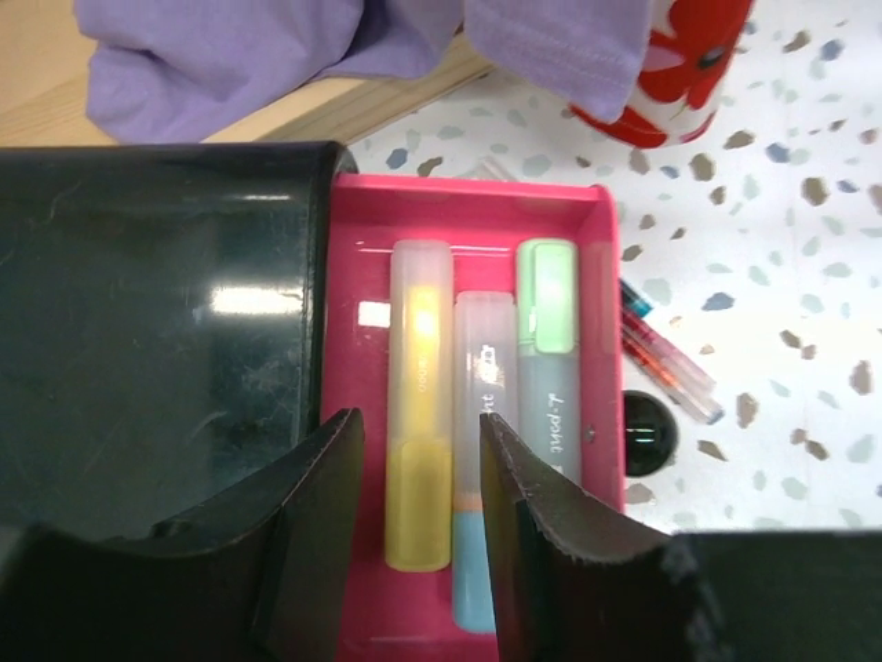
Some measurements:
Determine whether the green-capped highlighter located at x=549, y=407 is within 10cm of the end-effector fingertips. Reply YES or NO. YES
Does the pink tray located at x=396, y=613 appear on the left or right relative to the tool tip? left
